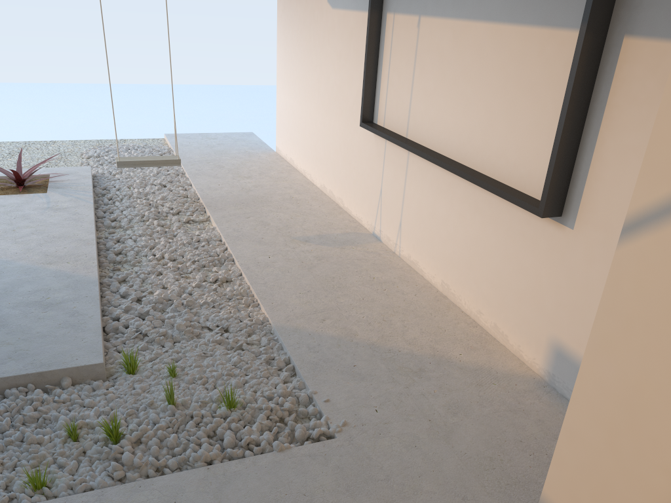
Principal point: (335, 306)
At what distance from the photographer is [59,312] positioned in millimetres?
2899

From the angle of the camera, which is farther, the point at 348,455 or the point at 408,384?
the point at 408,384

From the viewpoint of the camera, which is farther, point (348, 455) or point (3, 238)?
point (3, 238)

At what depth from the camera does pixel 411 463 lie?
7.13ft

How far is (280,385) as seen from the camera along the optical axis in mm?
2533

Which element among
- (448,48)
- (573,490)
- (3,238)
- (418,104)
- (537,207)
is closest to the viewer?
(573,490)

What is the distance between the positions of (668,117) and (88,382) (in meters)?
2.35

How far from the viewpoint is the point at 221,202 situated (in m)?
4.75

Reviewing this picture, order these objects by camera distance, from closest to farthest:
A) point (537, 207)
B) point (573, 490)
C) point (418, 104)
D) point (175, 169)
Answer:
point (573, 490) → point (537, 207) → point (418, 104) → point (175, 169)

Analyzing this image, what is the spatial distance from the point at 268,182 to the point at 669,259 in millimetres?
4551

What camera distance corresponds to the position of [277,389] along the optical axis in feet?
8.29

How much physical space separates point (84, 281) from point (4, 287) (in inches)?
15.7

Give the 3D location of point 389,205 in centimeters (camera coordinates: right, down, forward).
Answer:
(37, -69, 399)

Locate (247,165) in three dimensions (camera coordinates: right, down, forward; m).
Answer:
(-0.89, -1.42, 5.84)

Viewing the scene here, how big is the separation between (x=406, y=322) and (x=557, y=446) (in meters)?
1.70

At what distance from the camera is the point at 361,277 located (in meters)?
3.62

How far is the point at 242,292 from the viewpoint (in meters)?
3.39

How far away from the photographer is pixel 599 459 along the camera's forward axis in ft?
4.39

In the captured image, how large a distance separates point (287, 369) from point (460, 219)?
130 centimetres

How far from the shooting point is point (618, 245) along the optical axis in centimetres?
121

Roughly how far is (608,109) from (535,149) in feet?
1.30

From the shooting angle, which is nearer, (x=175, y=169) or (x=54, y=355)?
(x=54, y=355)

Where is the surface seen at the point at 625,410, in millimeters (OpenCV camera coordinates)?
(627, 227, 1250)
